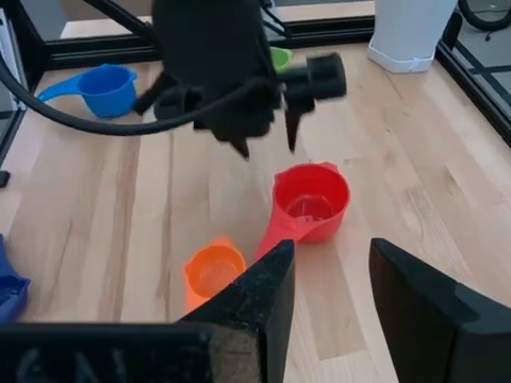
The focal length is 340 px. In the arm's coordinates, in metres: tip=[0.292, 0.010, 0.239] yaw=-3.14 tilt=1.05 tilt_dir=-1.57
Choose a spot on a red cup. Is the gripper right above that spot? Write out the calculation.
Red cup: pixel (311, 192)
Going straight down, the gripper lands: below the picture
Error right in the picture ≈ 0.004 m
Error up in the picture ≈ 0.218 m
Picture right, in the arm's axes = (cos(yaw), sin(yaw)) = (cos(-3.14), sin(-3.14)) = (-1.000, -0.002)
Picture up, in the arm's axes = (-sin(yaw), cos(yaw)) = (0.002, -1.000)
Move = error right × picture right + error up × picture up = 0.004 × (-1.000, -0.002) + 0.218 × (0.002, -1.000) = (-0.004, -0.218) m
Goal = tip + move = (0.292, 0.010) + (-0.004, -0.218) = (0.288, -0.208) m
Distance to move = √((-0.004)² + (-0.218)²) = 0.218 m
Lined up (within 0.02 m)? 0.218 ≥ 0.02, so no
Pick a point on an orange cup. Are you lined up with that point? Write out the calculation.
Orange cup: pixel (216, 265)
Going straight down, the gripper lands: below the picture
Error right in the picture ≈ -0.098 m
Error up in the picture ≈ 0.118 m
Picture right, in the arm's axes = (cos(yaw), sin(yaw)) = (cos(-3.14), sin(-3.14)) = (-1.000, -0.002)
Picture up, in the arm's axes = (-sin(yaw), cos(yaw)) = (0.002, -1.000)
Move = error right × picture right + error up × picture up = -0.098 × (-1.000, -0.002) + 0.118 × (0.002, -1.000) = (0.098, -0.118) m
Goal = tip + move = (0.292, 0.010) + (0.098, -0.118) = (0.390, -0.108) m
Distance to move = √(0.098² + (-0.118)²) = 0.153 m
Lined up (within 0.02 m)? 0.153 ≥ 0.02, so no
